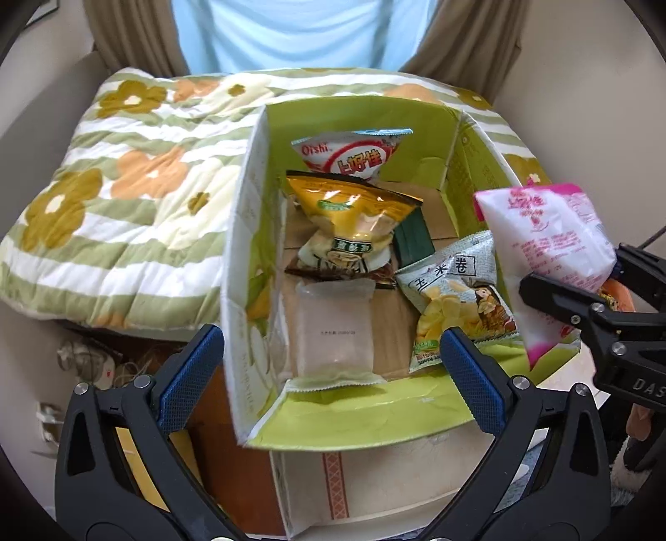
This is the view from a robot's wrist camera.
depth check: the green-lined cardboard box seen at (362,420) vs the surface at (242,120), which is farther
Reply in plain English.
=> The surface at (242,120) is farther.
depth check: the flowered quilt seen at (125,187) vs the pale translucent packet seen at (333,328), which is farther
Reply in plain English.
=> The flowered quilt is farther.
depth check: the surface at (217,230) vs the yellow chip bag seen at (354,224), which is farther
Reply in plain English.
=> The surface at (217,230) is farther.
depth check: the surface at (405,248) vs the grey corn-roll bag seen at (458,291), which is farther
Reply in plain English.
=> The surface at (405,248) is farther.
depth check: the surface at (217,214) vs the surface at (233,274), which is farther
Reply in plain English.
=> The surface at (217,214) is farther.
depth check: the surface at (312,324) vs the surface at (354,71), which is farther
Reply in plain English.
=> The surface at (354,71) is farther.
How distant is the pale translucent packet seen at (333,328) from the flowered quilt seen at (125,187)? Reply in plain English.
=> Just about 67.0 cm.
